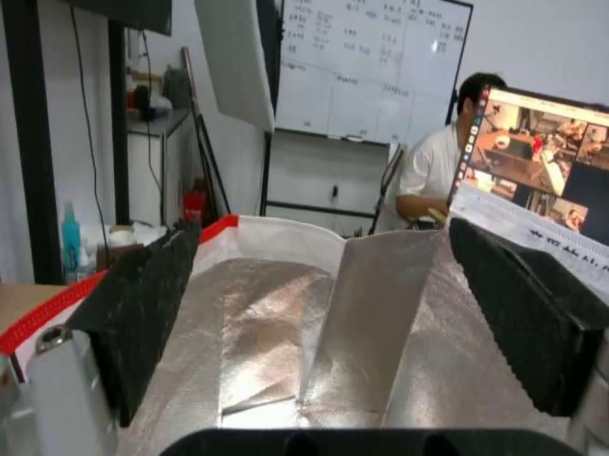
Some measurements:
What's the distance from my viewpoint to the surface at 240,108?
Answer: 1759 mm.
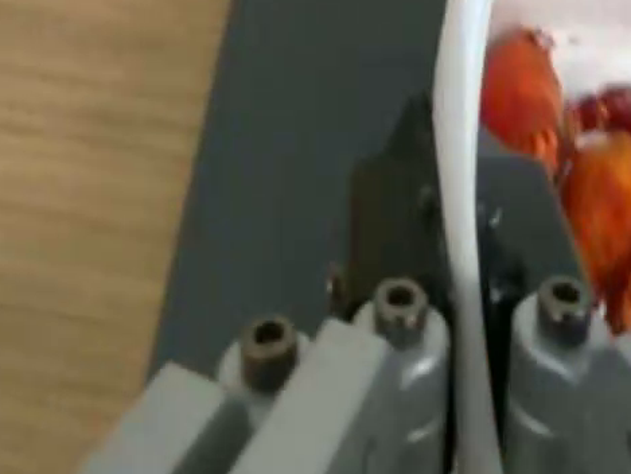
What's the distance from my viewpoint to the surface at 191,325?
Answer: 186 mm.
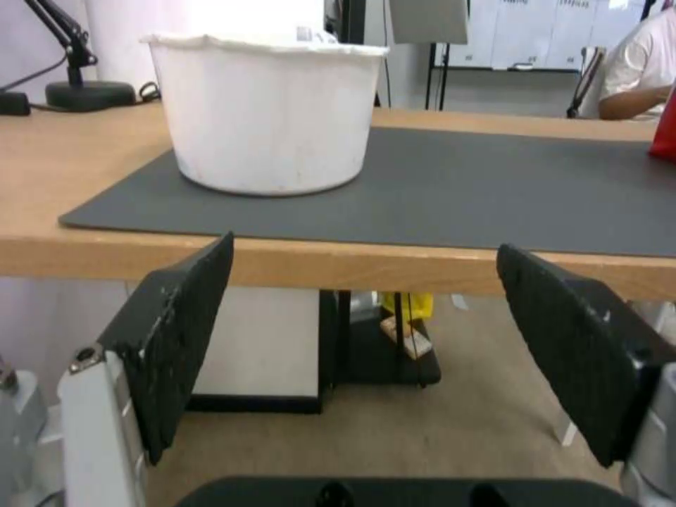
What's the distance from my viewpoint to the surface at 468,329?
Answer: 1537 mm.
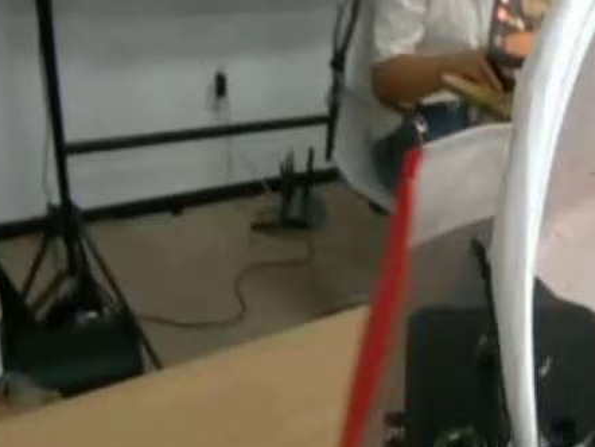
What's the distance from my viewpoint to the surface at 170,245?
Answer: 2973 mm.
